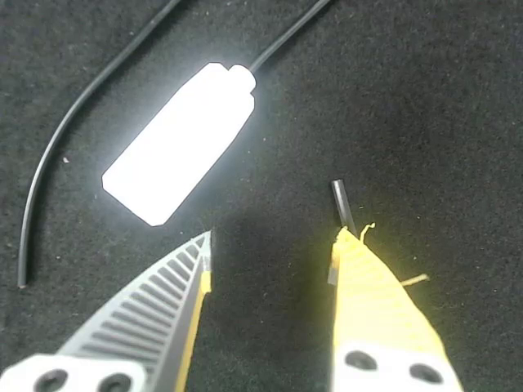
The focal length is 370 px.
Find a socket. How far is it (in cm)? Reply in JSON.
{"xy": [176, 156], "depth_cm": 10.3}
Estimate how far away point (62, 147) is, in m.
0.126
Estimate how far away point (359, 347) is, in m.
0.078
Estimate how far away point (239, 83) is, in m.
0.108
